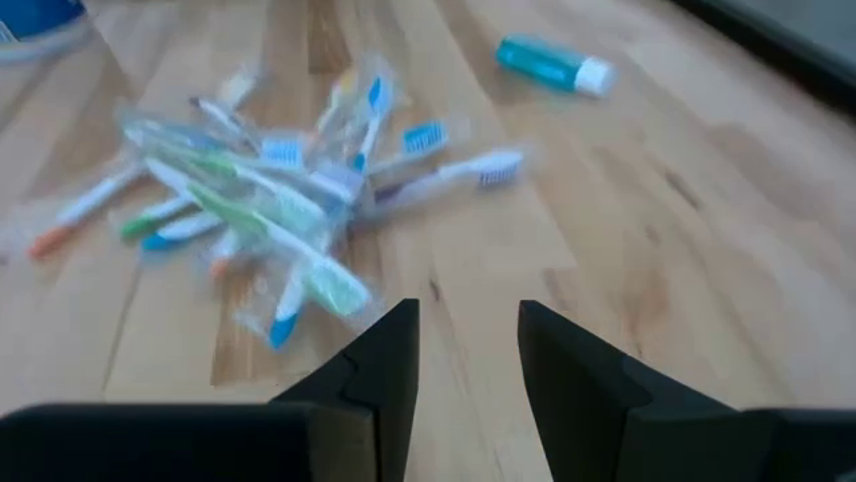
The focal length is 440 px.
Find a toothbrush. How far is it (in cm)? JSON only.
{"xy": [90, 201], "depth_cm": 24.9}
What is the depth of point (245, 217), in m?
0.219
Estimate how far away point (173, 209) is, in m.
0.245
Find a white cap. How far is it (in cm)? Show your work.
Position in the image: (595, 74)
Endpoints: (589, 94), (601, 59)
Size in pixels = √((601 - 589)² + (94 - 59)²) = 37 px
Physical size ≈ 2.5 cm
Depth = focal length · physical size / size in pixels = 440 · 2.5 / 37 = 29.7 cm
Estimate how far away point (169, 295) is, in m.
0.213
